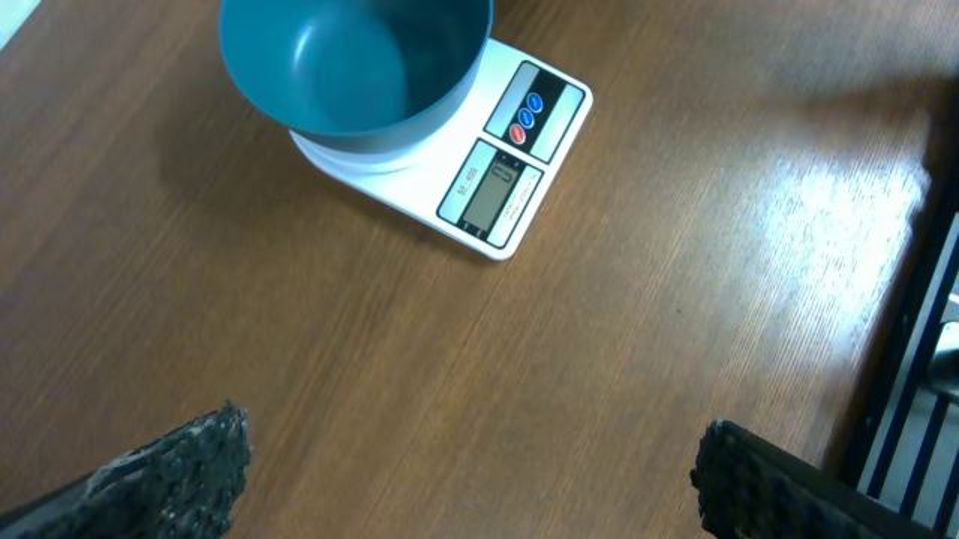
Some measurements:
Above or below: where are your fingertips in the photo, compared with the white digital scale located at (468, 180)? below
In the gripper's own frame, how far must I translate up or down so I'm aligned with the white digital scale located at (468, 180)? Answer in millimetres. down: 25
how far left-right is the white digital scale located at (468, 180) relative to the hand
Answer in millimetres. left: 9
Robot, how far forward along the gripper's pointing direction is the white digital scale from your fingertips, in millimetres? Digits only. 276
